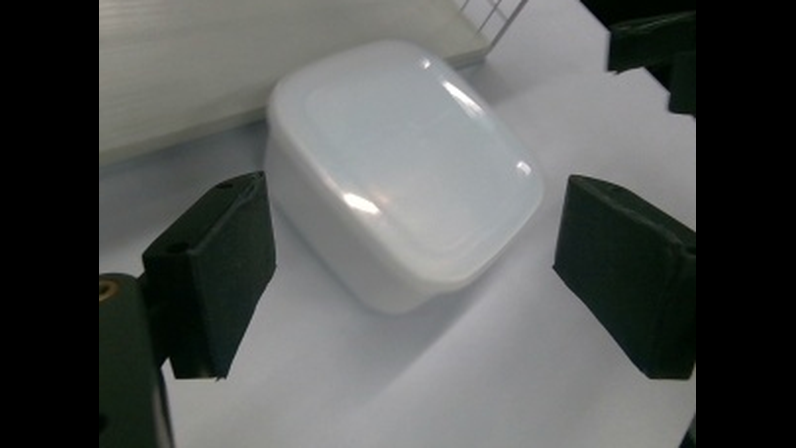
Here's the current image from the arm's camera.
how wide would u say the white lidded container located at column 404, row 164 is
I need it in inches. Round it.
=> 5 inches.
